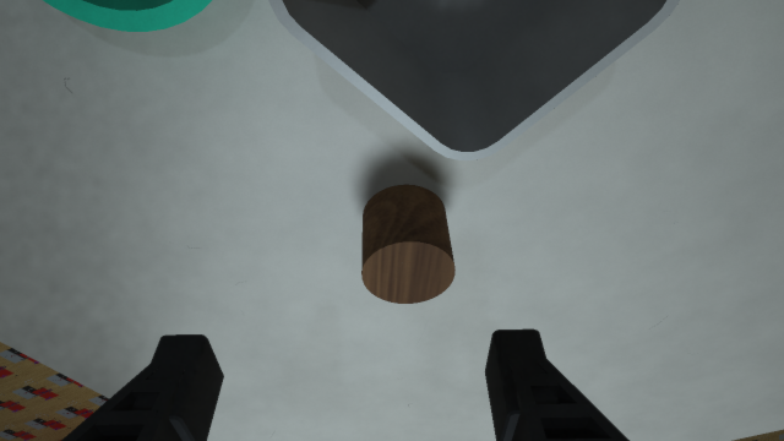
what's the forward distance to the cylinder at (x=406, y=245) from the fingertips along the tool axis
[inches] approximately 4 in
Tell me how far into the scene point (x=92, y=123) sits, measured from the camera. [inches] approximately 10 in
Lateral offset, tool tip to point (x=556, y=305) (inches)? right 5 in
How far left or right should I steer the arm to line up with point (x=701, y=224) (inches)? right 8 in
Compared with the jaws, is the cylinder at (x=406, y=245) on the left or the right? right
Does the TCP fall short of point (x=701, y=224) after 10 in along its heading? no
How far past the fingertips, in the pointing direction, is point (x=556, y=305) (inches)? approximately 6 in
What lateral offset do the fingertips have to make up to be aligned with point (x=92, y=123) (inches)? left 5 in
